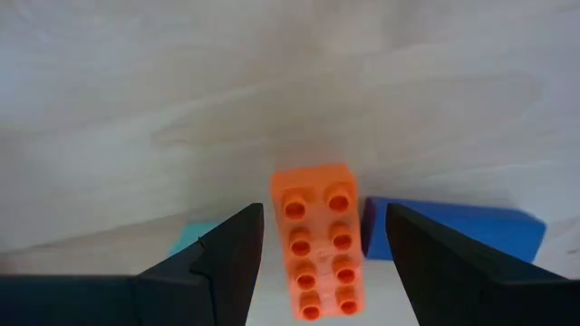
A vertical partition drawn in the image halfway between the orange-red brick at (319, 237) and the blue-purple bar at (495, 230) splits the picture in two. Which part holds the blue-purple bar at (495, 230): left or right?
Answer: Right
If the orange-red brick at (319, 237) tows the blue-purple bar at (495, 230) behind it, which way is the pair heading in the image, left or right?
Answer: Left
